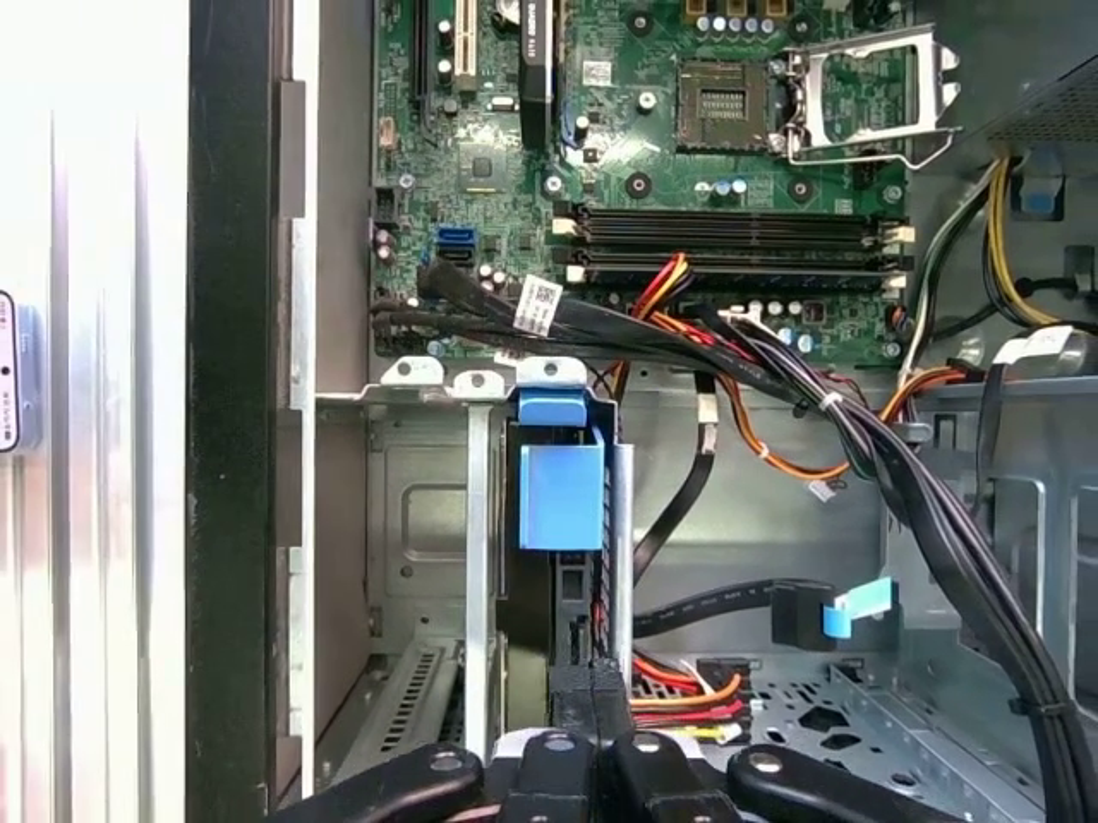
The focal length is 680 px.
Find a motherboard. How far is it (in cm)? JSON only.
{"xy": [567, 141], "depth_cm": 30.2}
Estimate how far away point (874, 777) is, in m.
0.240
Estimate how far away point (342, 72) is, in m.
0.256
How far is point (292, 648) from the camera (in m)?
0.158
